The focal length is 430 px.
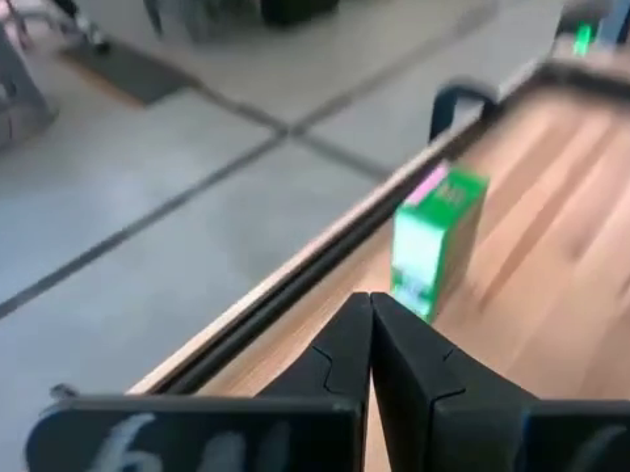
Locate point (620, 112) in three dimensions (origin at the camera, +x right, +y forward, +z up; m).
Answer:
(0.441, 0.589, 0.179)

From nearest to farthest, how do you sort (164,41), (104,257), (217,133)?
(104,257) → (217,133) → (164,41)

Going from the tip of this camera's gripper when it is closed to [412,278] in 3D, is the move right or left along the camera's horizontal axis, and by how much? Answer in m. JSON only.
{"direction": "right", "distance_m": 0.066}

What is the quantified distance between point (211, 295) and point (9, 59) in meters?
2.015

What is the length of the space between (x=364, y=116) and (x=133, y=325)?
1.556 meters

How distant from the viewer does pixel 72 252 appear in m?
1.775

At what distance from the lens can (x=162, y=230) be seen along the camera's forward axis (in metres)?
1.817

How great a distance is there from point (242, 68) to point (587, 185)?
2762 millimetres

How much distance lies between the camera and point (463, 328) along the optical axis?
37.1cm

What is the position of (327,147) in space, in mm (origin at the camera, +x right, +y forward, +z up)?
(65, 2137, 444)

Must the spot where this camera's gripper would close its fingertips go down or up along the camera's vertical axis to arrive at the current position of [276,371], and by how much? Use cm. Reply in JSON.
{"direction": "down", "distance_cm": 9.5}

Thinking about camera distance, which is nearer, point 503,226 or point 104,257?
point 503,226

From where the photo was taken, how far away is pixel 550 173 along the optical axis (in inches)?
20.00

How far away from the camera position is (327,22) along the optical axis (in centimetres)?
337.5

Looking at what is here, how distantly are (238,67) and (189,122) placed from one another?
72.6 centimetres

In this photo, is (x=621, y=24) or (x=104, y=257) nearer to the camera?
(x=621, y=24)

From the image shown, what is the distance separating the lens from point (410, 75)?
8.620 ft

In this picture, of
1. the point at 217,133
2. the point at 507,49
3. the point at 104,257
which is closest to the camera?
the point at 104,257

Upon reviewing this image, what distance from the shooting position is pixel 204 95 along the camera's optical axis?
2.674 m

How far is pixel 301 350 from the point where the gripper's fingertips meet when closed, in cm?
27.8

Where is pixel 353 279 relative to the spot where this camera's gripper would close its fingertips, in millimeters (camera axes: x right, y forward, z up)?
(23, 313, -24)

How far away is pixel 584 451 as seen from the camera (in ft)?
0.116

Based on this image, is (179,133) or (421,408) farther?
(179,133)

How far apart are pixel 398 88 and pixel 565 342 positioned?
2.401 metres

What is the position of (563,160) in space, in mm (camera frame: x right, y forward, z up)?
(317, 524, 96)

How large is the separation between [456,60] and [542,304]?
274.1cm

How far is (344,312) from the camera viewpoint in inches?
3.61
